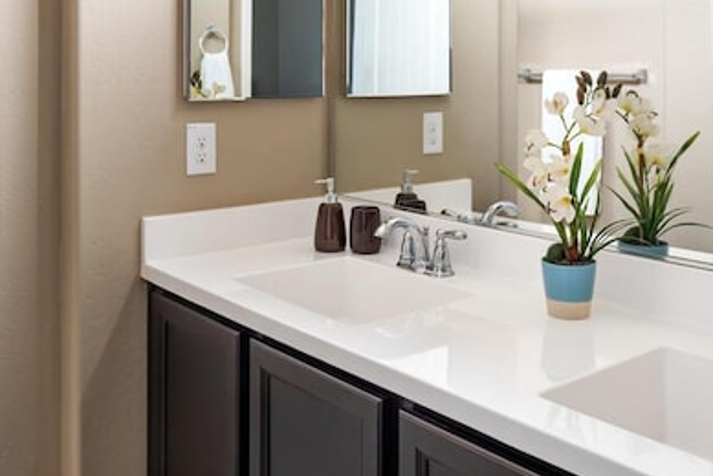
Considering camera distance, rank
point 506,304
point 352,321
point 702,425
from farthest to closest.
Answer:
point 352,321
point 506,304
point 702,425

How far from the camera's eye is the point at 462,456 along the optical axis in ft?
3.66

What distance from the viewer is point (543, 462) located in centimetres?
103

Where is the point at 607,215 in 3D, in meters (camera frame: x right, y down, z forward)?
(0.46, -0.04, 1.59)

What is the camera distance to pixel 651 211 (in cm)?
154

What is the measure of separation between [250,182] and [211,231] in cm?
16

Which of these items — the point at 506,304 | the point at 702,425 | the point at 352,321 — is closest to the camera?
the point at 702,425

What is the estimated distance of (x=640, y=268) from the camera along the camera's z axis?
5.06 ft

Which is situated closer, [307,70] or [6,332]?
[6,332]

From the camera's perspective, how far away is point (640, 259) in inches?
60.8

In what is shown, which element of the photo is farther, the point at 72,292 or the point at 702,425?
the point at 72,292

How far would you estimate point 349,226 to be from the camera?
2.06 m

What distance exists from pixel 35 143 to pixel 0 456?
660mm

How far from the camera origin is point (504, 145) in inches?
71.8

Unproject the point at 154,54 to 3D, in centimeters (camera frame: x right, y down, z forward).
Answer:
(-43, -39, 187)

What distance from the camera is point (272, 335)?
4.86 ft

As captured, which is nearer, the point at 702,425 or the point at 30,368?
the point at 702,425

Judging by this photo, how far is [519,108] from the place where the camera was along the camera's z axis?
1.78m

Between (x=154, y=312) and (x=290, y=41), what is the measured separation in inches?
28.9

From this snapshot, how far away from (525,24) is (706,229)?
570 mm

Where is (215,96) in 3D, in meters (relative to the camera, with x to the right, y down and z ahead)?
(-0.32, -0.32, 1.97)

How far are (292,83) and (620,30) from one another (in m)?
0.84

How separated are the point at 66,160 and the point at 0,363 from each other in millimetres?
444
